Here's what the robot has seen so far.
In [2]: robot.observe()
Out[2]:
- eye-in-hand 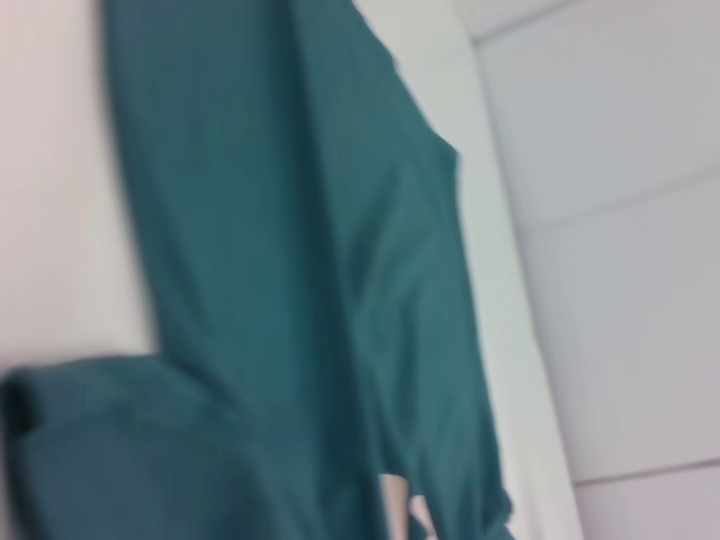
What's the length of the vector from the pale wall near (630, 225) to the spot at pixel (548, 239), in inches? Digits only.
4.6
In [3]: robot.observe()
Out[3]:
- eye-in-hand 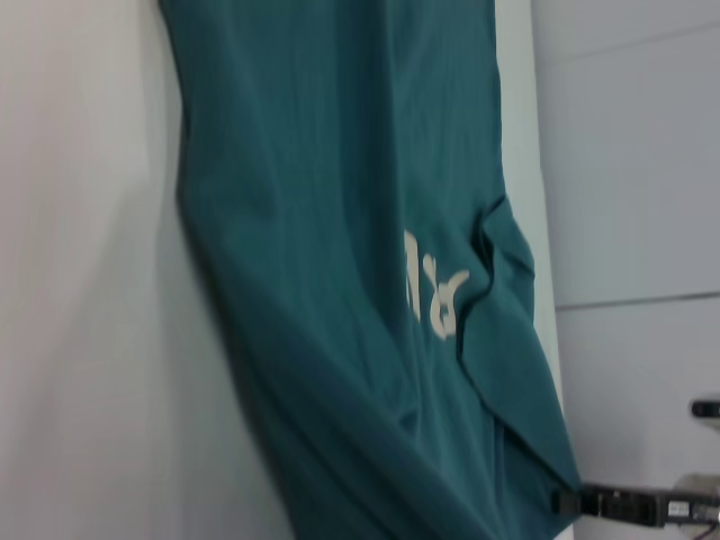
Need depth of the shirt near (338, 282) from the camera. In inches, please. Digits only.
11.2
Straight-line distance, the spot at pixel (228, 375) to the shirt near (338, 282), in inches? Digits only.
3.1
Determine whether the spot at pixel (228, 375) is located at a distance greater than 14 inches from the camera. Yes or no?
No.
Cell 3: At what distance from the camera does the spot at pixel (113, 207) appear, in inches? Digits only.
7.1
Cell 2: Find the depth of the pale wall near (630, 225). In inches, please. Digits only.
39.7
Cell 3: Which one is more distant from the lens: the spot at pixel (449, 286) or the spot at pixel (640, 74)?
spot at pixel (640, 74)
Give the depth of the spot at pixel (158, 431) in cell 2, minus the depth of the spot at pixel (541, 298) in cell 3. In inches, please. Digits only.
-23.3
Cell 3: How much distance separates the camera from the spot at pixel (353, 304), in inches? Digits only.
11.5
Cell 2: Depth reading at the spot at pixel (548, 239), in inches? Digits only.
41.8
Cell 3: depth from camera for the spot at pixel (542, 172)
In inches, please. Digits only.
39.2
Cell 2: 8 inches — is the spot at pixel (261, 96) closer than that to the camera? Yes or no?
No.
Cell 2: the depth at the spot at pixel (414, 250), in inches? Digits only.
22.9
